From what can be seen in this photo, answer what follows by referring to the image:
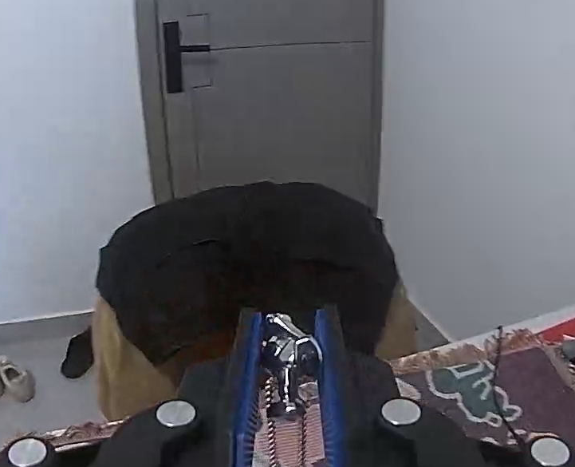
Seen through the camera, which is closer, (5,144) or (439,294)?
(5,144)

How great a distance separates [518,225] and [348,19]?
96.0cm

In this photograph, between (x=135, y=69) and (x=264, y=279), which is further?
(x=135, y=69)

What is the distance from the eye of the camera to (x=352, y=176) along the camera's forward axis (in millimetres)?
1967

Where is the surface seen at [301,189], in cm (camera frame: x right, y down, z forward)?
(2.5, -7.5, 84.2)

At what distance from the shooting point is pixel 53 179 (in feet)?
5.134

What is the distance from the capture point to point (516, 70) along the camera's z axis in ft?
3.708

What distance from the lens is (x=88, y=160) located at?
1.582 m

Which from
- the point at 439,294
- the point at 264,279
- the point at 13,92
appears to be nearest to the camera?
the point at 264,279

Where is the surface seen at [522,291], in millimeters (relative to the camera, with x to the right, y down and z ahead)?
(666, 176, 1275)

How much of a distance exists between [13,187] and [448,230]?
150.7 cm

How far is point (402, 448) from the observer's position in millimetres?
73

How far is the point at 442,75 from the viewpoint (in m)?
1.443

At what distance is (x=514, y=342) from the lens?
68.4cm

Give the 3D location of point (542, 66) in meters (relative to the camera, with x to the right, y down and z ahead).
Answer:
(0.629, -0.397, 1.034)

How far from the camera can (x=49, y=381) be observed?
5.192ft

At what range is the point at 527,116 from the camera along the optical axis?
1.133 meters

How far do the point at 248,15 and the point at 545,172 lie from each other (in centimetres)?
107.1

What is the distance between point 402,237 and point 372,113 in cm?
50.1

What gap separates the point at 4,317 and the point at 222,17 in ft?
4.699

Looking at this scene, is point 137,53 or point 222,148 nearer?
point 137,53

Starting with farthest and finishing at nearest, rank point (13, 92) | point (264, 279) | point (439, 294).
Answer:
point (439, 294)
point (13, 92)
point (264, 279)

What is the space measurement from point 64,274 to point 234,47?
1.054m
